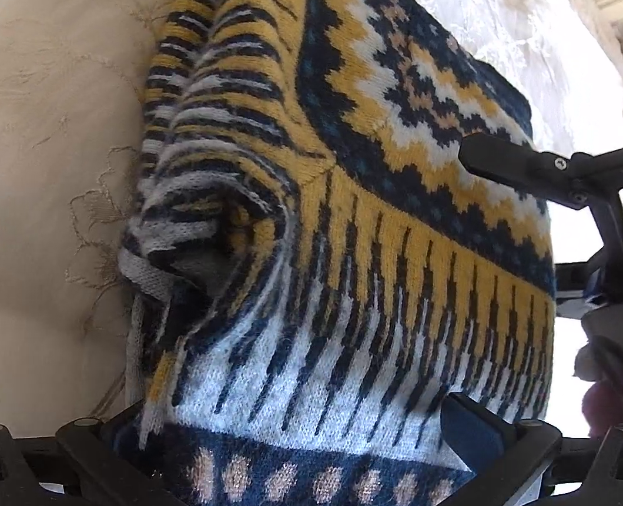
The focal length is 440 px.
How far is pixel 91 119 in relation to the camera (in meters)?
0.106

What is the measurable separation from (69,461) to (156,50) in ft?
0.387

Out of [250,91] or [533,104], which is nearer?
[250,91]

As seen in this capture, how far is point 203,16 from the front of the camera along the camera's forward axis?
0.133m

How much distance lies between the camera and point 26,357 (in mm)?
86

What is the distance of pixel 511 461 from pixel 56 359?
104 millimetres

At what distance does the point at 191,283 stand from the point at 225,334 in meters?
0.015

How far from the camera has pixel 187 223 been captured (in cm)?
10.1

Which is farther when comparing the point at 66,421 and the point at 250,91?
the point at 250,91

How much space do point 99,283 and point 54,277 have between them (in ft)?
0.041

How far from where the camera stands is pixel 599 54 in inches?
31.36

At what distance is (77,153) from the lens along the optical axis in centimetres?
10.2

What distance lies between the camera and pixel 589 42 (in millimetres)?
753

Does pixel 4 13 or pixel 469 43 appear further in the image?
pixel 469 43

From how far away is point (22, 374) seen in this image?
0.085m

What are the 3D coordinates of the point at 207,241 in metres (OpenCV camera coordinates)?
(-0.024, -0.003, 0.101)

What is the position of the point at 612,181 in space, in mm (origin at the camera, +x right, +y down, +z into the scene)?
(113, -30, 137)
